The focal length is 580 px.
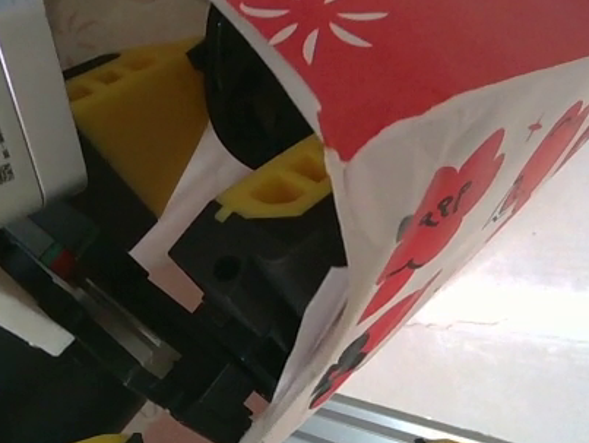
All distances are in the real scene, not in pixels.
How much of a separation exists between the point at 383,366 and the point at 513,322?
0.345ft

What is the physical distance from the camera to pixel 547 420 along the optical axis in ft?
1.10

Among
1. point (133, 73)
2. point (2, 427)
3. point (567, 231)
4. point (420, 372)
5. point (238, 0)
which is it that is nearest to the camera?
point (238, 0)

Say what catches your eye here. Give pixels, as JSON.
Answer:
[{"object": "red bag", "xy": [464, 67]}]

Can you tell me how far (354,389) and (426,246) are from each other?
1.041 feet

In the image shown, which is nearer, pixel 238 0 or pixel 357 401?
pixel 238 0

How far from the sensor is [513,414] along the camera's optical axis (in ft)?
1.15

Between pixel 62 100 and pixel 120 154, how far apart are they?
91mm

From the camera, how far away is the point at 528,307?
0.33 metres

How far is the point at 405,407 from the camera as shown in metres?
0.40

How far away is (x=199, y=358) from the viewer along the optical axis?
0.13 meters

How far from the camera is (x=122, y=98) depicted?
180 millimetres

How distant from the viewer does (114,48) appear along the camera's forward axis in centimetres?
20.7

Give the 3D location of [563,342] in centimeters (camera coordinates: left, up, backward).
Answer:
(-14.9, -6.8, -32.0)

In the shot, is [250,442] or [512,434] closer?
[250,442]

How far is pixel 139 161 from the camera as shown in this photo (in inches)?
7.61

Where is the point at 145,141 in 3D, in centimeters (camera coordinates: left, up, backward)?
(5.0, 2.7, -19.2)

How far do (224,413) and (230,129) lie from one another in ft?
0.32
